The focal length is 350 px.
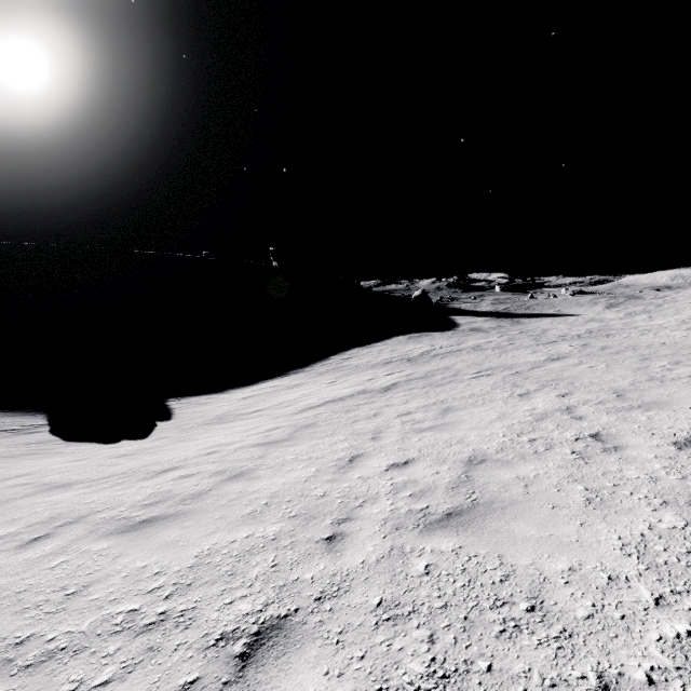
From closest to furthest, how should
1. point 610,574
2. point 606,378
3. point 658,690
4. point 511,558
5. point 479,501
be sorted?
point 658,690, point 610,574, point 511,558, point 479,501, point 606,378

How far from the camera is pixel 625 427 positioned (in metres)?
6.07

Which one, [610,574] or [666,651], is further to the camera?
[610,574]

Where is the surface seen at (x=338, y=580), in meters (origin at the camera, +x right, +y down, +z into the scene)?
(-0.06, 2.13, 3.13)

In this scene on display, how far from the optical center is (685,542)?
299cm

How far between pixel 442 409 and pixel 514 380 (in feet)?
13.3

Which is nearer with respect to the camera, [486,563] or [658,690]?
[658,690]

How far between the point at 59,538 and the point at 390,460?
4.91 meters

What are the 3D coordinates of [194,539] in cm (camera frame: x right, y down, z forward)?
(-182, 234, 418)

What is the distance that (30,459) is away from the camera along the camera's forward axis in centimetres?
1012

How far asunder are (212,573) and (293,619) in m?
1.18

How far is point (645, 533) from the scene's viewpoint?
3176 millimetres

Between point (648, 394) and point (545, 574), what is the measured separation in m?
7.47

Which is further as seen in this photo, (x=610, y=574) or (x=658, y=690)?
(x=610, y=574)

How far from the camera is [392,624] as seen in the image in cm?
254

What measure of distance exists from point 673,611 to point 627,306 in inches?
2027

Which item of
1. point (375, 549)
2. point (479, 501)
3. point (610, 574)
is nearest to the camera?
point (610, 574)

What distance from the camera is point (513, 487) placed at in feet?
14.5

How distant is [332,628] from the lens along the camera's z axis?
2.58 meters

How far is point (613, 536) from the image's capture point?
3.21m

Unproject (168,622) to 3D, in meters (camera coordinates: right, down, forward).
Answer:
(-1.44, 2.25, 2.81)

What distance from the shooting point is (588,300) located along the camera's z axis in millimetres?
53188

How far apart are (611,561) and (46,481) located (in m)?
10.2
